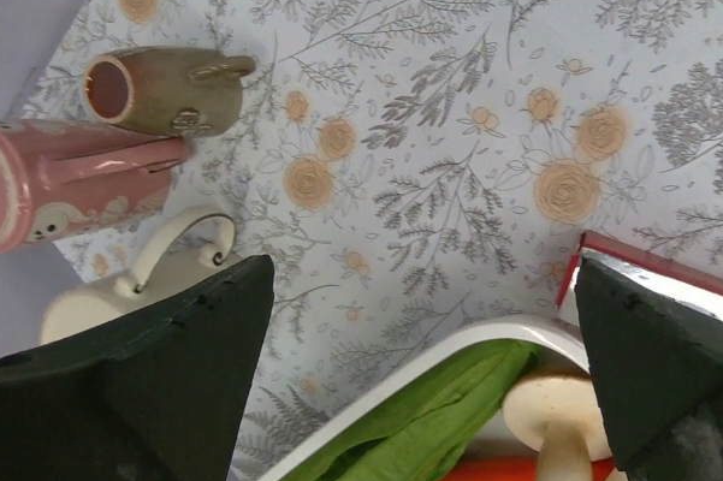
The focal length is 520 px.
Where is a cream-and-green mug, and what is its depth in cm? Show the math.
Pixel: (161, 90)
Opposite edges: (169, 47), (169, 135)
Size in pixels = 135 - 47 = 88 px
True size ~ 5.7 cm
Distance from the camera = focal length * true size / size in pixels = 520 * 5.7 / 88 = 33.7 cm
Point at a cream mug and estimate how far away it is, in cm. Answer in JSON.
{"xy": [161, 273], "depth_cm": 34.2}
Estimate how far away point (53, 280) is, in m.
0.504
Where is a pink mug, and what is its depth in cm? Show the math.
Pixel: (41, 180)
Opposite edges: (59, 122), (61, 236)
Size in pixels = sqrt((61 - 59)**2 + (236 - 122)**2) = 114 px
True size ~ 7.7 cm
Distance from the camera = focal length * true size / size in pixels = 520 * 7.7 / 114 = 35.1 cm
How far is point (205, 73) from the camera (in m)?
0.344
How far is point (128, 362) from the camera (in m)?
0.078
